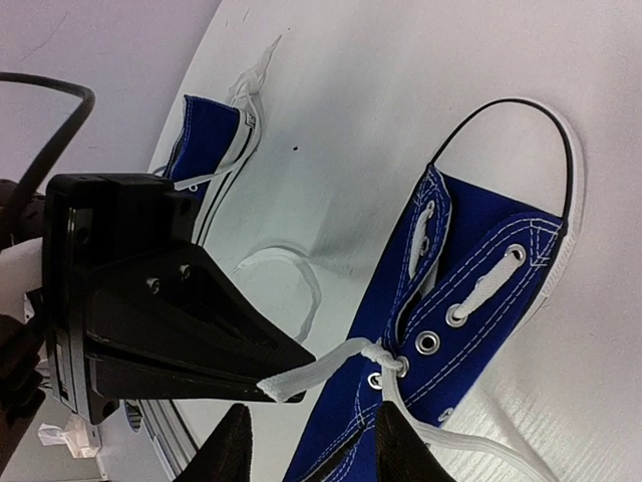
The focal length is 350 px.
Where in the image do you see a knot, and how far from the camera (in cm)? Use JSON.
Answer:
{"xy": [379, 353], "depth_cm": 13.9}

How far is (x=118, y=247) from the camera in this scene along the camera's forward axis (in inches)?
4.57

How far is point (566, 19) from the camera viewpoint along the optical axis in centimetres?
14.1

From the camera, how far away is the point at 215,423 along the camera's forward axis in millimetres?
323

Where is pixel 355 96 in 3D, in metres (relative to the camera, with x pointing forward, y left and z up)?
(0.254, -0.033, 0.113)

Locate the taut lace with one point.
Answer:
[316, 371]

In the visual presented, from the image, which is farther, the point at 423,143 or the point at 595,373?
the point at 423,143

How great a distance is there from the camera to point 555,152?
0.384 ft

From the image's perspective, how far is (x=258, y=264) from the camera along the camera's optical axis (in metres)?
0.306

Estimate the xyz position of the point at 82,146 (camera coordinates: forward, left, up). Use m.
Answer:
(0.504, 0.410, 0.169)

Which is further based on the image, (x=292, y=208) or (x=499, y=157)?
(x=292, y=208)

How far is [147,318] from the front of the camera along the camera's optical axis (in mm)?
99

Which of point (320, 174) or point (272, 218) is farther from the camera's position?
point (272, 218)

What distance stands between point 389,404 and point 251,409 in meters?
0.236

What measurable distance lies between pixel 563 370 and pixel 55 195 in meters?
0.225

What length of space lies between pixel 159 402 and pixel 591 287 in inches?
18.64

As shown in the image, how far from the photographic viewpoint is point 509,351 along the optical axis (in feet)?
0.500

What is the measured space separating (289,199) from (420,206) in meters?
0.143

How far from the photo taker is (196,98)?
0.968 feet
